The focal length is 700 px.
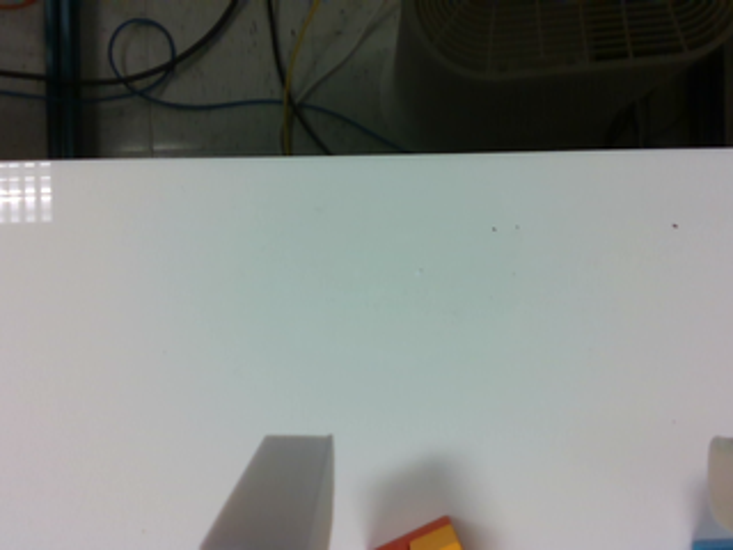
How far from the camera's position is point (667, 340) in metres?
0.311

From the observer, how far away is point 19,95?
4.003 ft

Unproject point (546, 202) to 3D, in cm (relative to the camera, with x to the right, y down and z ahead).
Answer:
(7.9, -3.2, 31.3)

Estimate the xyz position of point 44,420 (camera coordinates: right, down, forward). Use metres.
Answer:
(-0.143, 0.065, 0.313)

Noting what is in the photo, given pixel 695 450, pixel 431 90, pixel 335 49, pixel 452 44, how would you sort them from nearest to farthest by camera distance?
pixel 695 450, pixel 452 44, pixel 431 90, pixel 335 49

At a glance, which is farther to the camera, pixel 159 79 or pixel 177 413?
pixel 159 79

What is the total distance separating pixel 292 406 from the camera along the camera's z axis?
31.1 centimetres

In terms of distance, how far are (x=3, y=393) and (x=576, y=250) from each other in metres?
0.261

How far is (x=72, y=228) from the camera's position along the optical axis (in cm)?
31.5

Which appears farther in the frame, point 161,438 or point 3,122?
point 3,122

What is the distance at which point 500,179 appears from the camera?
0.314 m

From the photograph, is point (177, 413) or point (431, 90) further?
point (431, 90)

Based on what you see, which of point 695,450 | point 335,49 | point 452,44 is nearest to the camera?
point 695,450

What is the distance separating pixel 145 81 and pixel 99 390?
3.354ft

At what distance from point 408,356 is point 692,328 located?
12.5cm

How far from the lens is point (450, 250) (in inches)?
12.32

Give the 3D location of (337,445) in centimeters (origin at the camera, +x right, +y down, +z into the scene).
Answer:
(-1.3, 7.6, 31.1)

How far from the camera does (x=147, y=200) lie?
31.5 centimetres

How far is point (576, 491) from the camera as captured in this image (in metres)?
0.309

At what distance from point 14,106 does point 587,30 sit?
953 millimetres

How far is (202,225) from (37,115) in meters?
1.066

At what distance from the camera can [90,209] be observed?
315 mm
